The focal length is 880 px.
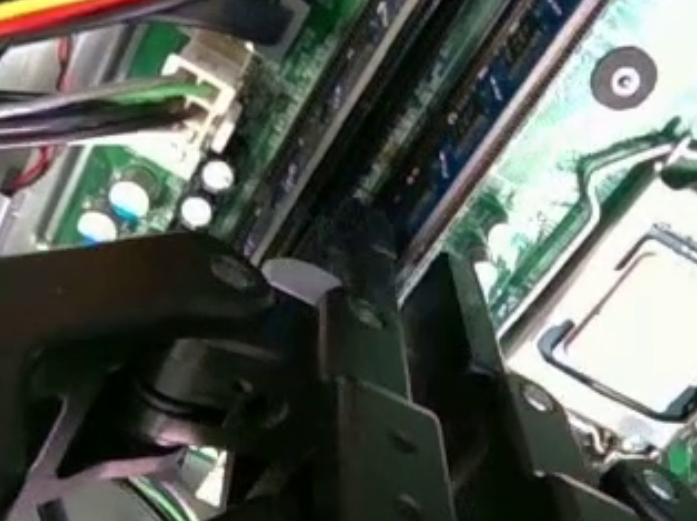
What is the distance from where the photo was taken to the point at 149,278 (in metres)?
0.107

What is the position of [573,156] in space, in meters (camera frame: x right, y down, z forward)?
(0.044, -0.020, 0.174)

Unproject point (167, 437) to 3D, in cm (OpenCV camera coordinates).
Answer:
(-2.3, 2.3, 11.0)

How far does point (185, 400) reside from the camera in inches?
4.31

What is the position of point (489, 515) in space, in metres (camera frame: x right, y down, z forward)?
(0.018, 0.032, 0.110)

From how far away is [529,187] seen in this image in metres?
0.177

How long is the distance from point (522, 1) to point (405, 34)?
2.0 centimetres

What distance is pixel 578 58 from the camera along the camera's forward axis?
16.5cm

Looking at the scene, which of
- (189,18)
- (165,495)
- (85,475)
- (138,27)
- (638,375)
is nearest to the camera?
(85,475)

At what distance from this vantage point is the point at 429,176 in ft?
0.529

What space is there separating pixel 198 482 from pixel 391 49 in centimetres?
12.2

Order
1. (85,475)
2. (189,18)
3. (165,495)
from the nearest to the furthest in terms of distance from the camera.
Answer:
(85,475), (189,18), (165,495)

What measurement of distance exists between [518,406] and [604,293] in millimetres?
68

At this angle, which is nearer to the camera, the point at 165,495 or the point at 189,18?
the point at 189,18

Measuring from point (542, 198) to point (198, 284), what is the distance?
0.293 ft

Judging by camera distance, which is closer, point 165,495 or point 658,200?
point 658,200

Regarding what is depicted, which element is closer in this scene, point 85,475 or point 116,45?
point 85,475

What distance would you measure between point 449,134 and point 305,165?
2.6 centimetres

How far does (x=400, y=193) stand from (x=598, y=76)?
0.138 feet

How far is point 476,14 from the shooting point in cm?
15.9

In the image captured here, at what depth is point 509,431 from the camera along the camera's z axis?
4.61 inches

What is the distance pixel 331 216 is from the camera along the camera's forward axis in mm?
168

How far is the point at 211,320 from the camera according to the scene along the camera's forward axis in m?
0.107
